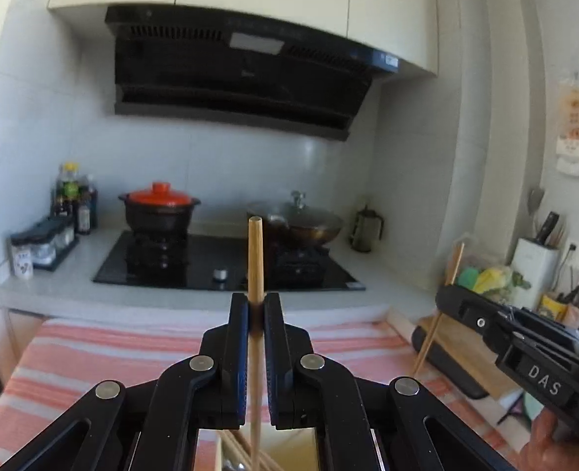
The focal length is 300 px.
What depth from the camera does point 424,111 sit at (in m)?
0.98

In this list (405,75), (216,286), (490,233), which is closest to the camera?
(216,286)

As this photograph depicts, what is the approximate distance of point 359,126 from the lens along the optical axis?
1253 millimetres

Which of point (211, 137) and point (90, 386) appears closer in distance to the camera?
point (90, 386)

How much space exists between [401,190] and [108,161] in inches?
44.13

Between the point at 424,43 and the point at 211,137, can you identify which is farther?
the point at 211,137

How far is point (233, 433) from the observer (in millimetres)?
277

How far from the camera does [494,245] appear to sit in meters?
0.88

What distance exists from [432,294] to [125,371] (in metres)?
0.89

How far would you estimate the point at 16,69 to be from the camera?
418 millimetres

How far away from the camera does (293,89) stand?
3.162 feet

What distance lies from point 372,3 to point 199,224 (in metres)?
1.02

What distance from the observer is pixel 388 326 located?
0.79 meters

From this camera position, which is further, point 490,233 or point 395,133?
point 395,133

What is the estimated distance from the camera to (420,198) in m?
1.02

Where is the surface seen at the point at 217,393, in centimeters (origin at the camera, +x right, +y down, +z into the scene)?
(-1.8, 4.2, 7.2)

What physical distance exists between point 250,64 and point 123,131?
0.53 metres

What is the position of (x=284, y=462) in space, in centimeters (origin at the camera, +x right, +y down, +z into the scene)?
(0.3, 28.6, 30.8)

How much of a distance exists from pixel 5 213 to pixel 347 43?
1.05 m

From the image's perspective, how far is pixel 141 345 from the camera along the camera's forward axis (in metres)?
0.54

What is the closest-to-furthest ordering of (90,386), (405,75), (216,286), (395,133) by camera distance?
(90,386) < (216,286) < (405,75) < (395,133)

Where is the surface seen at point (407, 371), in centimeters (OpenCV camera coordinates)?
(27.4, 30.4, 60.7)

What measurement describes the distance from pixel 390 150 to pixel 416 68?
37.9 centimetres
